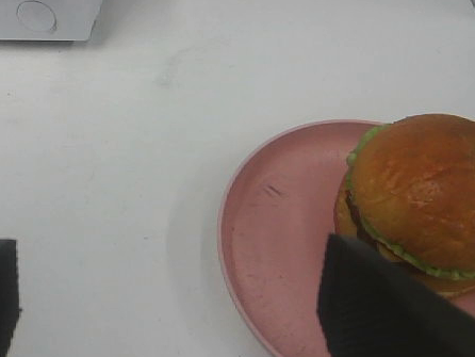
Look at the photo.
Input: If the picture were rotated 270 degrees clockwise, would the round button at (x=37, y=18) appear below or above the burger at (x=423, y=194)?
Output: below
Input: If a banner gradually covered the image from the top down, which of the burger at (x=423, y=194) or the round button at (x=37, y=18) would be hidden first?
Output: the round button
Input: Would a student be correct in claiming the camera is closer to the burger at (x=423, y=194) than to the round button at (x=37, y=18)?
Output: yes
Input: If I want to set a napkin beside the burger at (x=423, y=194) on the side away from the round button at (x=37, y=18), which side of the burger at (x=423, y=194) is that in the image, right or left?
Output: right
